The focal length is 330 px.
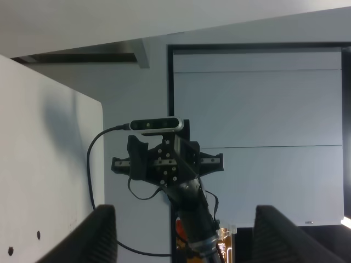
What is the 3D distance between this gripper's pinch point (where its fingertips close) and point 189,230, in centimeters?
38.9

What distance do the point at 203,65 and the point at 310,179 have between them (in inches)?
31.64

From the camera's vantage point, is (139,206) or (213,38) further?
(213,38)

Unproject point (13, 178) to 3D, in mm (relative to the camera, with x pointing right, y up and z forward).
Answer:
(-188, -51, 383)

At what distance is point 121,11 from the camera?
1.497 ft

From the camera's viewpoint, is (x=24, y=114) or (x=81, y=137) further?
(x=81, y=137)

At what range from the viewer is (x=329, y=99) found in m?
1.748

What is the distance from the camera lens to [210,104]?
1723 mm

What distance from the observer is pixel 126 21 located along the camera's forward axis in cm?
48.6

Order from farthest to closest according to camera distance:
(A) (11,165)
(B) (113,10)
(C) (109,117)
1. (C) (109,117)
2. (B) (113,10)
3. (A) (11,165)

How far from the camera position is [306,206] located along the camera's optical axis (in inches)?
67.87

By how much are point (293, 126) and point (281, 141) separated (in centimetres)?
10.2

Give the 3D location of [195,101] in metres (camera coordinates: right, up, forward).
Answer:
(0.085, 0.169, 1.720)

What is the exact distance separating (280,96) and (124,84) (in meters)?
0.810

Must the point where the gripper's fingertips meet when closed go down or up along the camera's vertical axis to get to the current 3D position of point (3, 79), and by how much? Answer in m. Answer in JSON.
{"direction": "up", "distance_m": 0.088}

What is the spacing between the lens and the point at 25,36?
1.690 feet

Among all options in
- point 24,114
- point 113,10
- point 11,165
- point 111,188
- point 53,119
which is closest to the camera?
point 11,165

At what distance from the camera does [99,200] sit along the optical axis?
0.883 metres

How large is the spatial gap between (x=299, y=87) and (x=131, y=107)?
34.50 inches

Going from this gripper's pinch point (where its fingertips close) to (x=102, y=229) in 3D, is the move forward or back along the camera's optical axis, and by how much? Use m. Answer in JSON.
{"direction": "back", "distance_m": 0.024}

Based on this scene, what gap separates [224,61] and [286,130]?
19.12 inches

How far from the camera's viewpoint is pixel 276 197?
1715 millimetres

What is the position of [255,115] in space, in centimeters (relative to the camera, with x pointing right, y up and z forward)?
(40.1, 9.2, 172.9)

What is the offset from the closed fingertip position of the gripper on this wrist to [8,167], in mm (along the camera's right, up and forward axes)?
(-191, -7, 246)

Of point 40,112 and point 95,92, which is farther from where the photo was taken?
point 95,92

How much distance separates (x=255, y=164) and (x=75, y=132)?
1.219m

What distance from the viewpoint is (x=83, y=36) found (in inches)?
20.69
